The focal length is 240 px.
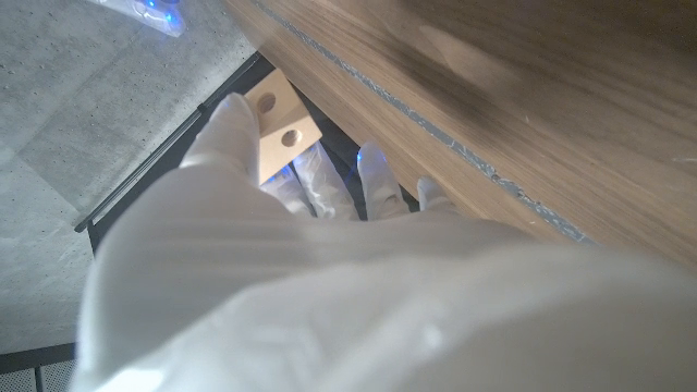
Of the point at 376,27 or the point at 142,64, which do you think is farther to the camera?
the point at 142,64

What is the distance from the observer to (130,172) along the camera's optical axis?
868 mm

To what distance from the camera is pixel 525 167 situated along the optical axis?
0.179 metres

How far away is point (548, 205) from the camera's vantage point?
18.7cm

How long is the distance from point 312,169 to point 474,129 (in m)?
0.141

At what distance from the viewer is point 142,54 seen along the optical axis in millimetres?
695

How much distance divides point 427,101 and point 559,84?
113 mm

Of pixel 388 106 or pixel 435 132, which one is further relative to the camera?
pixel 388 106

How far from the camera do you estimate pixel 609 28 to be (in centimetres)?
9.3

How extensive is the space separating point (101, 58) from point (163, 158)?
30.0cm

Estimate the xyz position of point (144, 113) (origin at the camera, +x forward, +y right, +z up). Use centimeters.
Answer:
(78.2, -64.1, 26.3)

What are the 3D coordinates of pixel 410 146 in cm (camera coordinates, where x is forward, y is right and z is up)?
(33.2, 9.2, 7.0)

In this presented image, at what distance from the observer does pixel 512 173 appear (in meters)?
0.197

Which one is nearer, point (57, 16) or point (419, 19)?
point (419, 19)

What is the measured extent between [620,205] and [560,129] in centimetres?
5.4

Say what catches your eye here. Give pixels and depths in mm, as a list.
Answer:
- wooden block [279, 129]: 126 mm

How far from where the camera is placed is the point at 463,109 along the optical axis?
0.630ft

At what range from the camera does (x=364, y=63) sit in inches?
10.75
